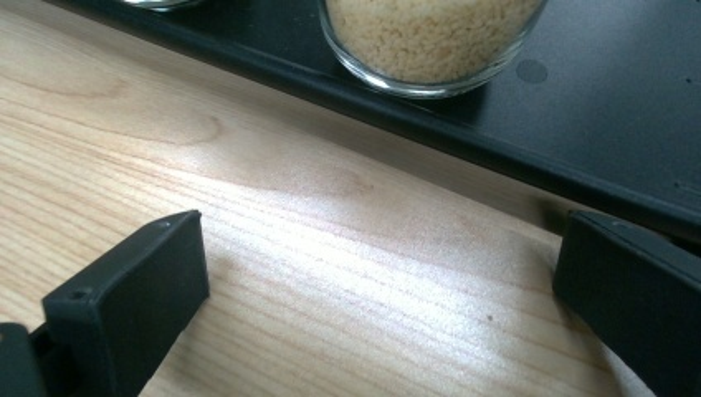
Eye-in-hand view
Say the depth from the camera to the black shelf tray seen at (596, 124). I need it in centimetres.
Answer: 10.2 cm
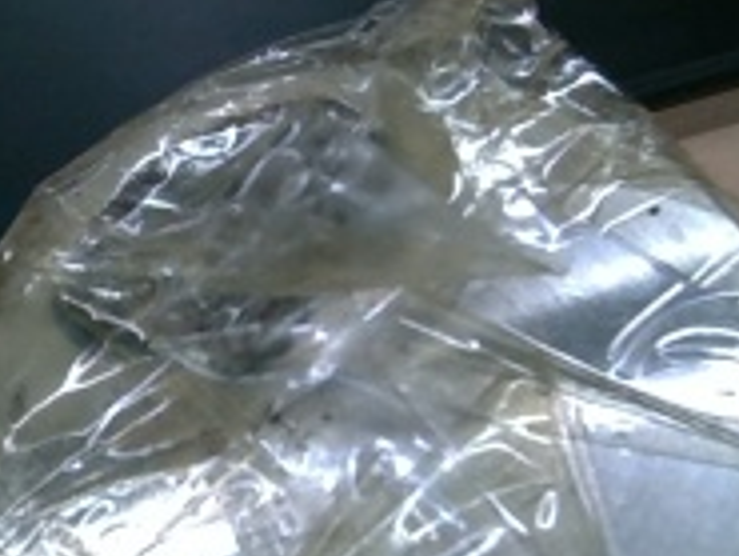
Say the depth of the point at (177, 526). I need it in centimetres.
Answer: 6.8 cm
